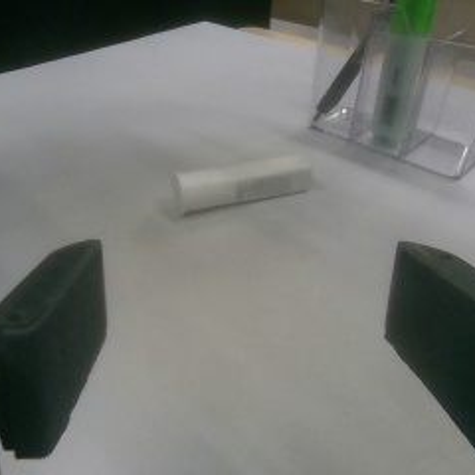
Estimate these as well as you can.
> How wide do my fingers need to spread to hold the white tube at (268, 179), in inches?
0.9 inches
